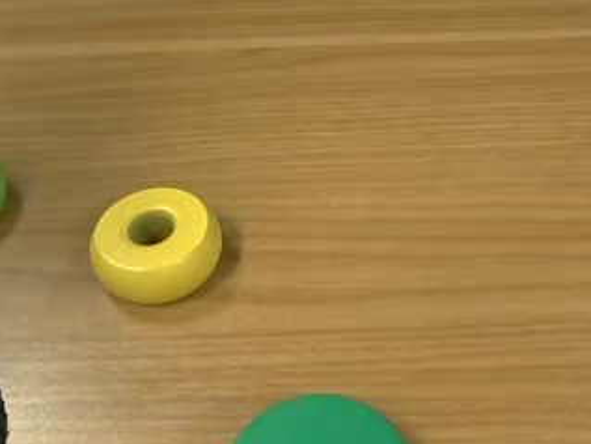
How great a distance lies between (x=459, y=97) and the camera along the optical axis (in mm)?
360

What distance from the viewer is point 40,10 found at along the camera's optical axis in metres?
0.444

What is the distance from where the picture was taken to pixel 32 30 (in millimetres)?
426

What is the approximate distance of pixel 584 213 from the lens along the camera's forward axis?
30.0cm

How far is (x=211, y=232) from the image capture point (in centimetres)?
28.1

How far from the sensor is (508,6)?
41.8 centimetres

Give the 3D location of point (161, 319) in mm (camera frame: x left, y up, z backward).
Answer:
(49, -35, -277)

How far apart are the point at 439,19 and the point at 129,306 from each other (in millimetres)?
246

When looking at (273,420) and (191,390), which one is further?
(191,390)

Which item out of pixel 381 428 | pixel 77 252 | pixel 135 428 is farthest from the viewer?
pixel 77 252

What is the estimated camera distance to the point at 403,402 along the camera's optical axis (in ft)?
0.811

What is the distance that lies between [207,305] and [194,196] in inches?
2.35

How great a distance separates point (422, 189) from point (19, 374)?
17.2cm

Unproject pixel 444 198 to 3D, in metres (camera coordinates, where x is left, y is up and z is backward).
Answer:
(-0.065, 0.010, -0.311)

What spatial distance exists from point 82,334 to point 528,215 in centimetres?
18.2

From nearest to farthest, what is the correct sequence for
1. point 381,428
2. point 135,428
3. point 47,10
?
1. point 381,428
2. point 135,428
3. point 47,10

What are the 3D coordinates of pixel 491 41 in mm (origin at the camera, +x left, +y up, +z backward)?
(-110, 101, -393)

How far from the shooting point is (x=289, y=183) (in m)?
0.324

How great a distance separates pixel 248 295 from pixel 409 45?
0.612ft

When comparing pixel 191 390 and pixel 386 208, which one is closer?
pixel 191 390

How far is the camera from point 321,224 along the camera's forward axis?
305 millimetres

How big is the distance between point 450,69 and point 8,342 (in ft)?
0.804

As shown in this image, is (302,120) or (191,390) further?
(302,120)
